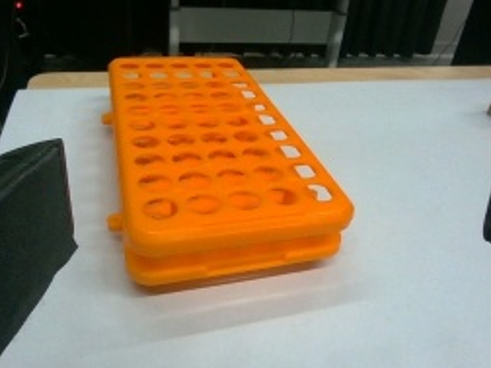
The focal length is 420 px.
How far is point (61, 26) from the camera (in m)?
1.88
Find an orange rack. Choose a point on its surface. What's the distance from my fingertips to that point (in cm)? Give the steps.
Where the fingertips would meet: at (276, 165), depth: about 11.2 cm
Orange rack: at (238, 207), depth: about 22.7 cm
Forward = object depth - fingertip depth = 22.7 - 11.2 = 11.5 cm
Right of the fingertips: about -1.0 cm
Down from the fingertips: about 2.9 cm
Distance = sqrt(forward^2 + right^2 + down^2) = sqrt(11.5^2 + (-1.0)^2 + 2.9^2) = 11.9 cm
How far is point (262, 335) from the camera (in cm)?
21.3
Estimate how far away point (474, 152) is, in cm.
40.4
